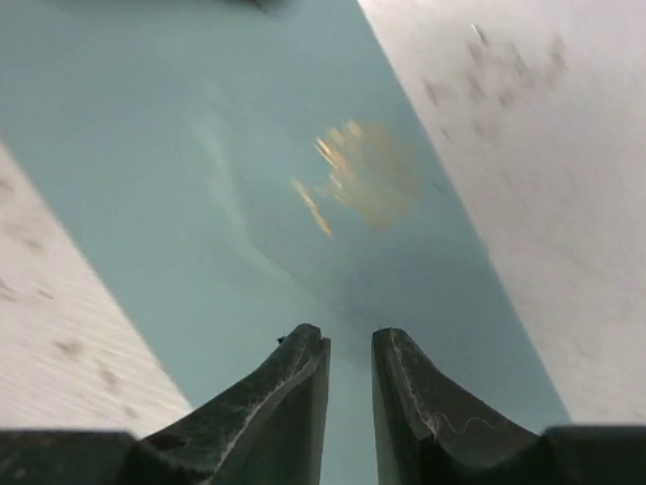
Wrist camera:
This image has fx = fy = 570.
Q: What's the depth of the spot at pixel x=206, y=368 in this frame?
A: 190 millimeters
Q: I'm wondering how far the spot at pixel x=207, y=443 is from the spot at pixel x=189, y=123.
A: 116 millimeters
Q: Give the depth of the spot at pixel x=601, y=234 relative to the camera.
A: 162 millimeters
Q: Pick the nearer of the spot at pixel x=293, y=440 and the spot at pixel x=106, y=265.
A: The spot at pixel x=293, y=440
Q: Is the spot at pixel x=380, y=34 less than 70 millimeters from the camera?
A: No
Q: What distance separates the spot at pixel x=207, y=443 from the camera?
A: 71 millimeters
